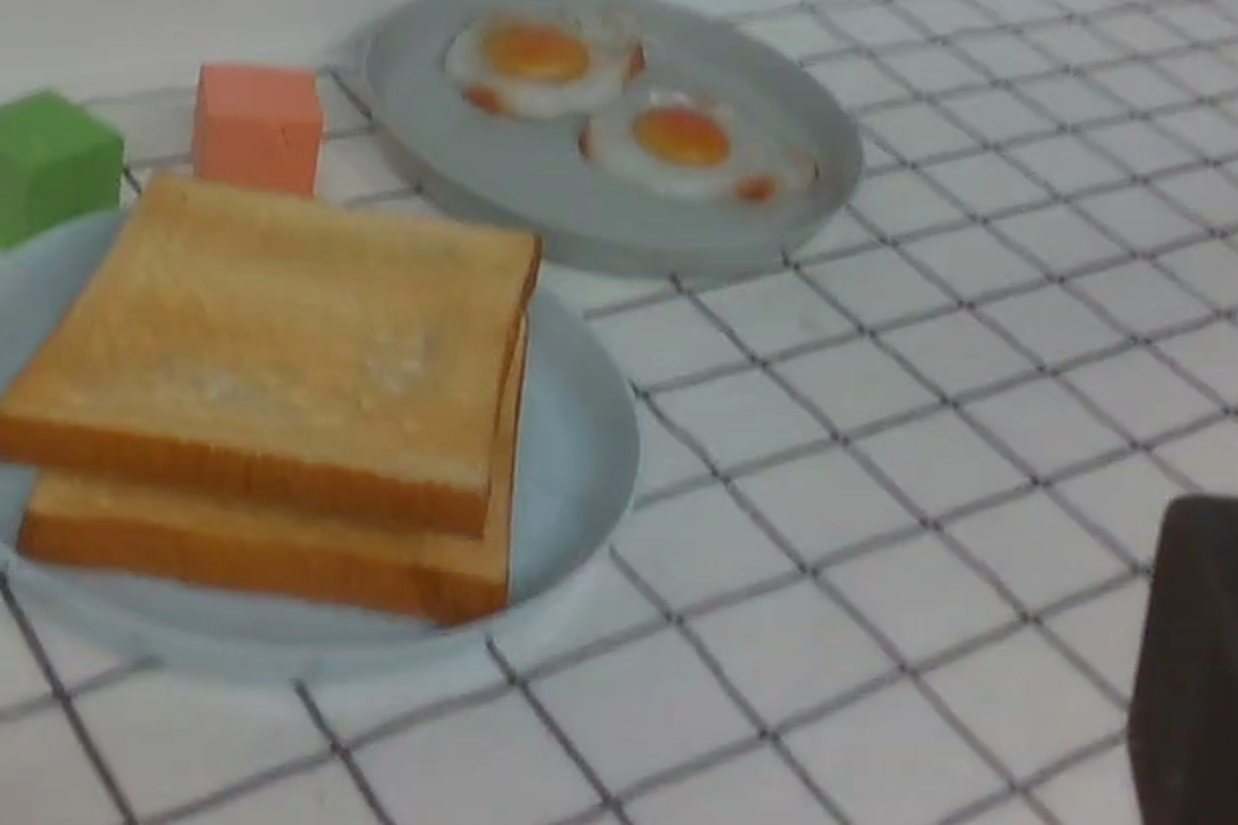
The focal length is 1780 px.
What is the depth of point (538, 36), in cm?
70.5
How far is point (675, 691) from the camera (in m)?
0.444
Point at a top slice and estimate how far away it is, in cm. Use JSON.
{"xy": [265, 363], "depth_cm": 44.5}
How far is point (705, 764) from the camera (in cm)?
42.5
